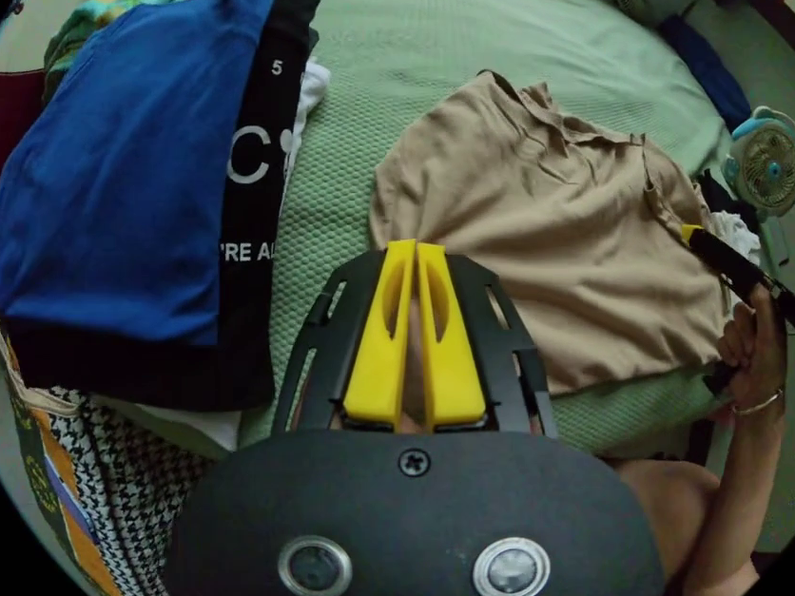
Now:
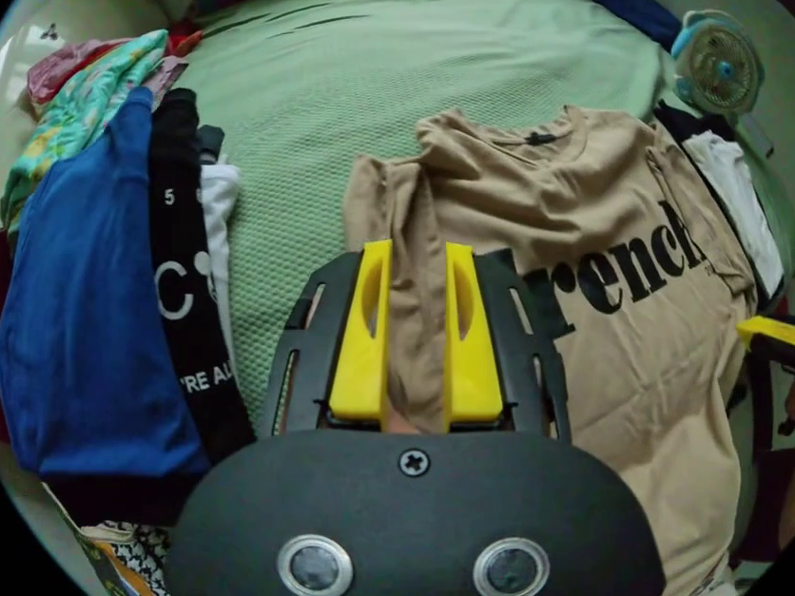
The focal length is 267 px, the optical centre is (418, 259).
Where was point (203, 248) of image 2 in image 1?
[290, 127]
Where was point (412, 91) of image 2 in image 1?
[503, 70]
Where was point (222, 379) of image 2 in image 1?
[265, 257]
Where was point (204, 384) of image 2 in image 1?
[246, 256]
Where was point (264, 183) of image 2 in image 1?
[351, 96]
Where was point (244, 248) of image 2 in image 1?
[316, 147]
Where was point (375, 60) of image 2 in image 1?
[475, 29]
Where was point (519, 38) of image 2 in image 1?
[605, 62]
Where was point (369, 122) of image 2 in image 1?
[461, 80]
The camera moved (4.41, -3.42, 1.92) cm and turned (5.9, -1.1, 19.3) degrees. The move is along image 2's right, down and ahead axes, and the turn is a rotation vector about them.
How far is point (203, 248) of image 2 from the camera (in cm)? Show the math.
Same point in image 1: (290, 127)
Lens distortion: too large to triangulate
Depth: about 15.9 cm
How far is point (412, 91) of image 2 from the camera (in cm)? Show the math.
Same point in image 1: (503, 70)
Lens distortion: too large to triangulate
Depth: about 30.8 cm
